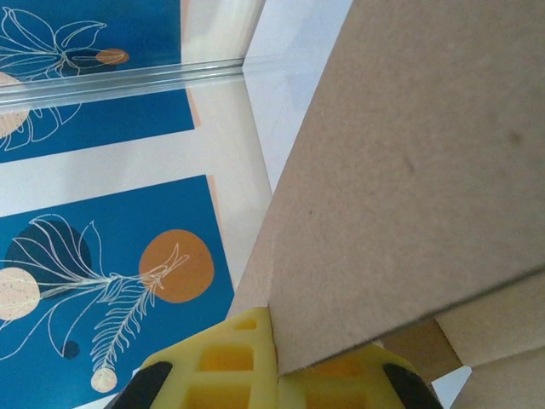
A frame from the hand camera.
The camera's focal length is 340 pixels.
Of point <501, 129> and point <163, 51>, the one in front from the camera's view is point <501, 129>.
The straight-line distance between point <163, 51> and point <181, 313> is 55.4 cm.
The distance from the camera to point <77, 94> is 70.5 cm.
